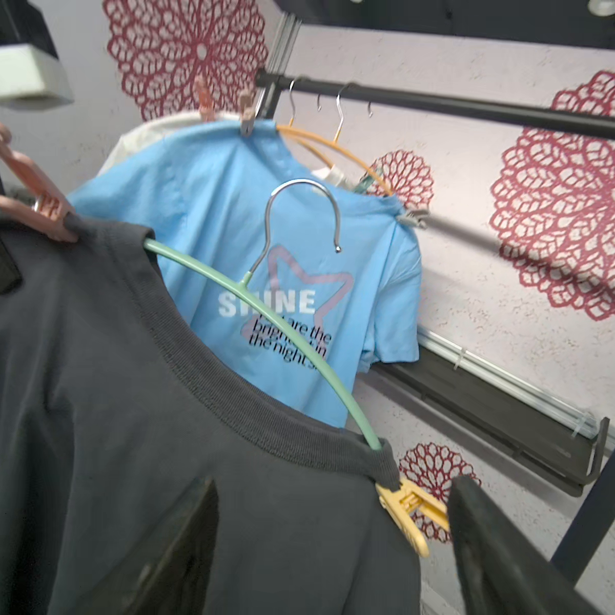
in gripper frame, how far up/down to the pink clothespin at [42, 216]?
up by 0.044 metres
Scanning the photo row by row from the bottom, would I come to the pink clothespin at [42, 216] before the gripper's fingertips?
no
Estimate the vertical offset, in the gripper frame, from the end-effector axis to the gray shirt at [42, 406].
down by 0.044 metres
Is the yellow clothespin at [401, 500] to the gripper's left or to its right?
right
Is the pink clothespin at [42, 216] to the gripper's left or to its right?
left
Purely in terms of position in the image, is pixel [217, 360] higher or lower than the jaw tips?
higher
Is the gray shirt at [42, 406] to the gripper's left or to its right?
left
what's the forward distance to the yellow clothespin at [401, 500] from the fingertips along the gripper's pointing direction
approximately 0.079 metres
